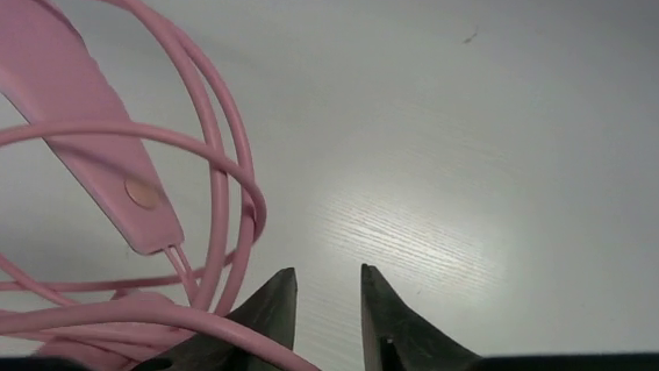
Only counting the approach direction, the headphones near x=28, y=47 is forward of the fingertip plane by 4.8 centimeters.
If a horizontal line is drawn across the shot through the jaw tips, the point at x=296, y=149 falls above it.
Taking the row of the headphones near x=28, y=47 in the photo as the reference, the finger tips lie below it.
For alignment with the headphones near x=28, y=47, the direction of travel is left.
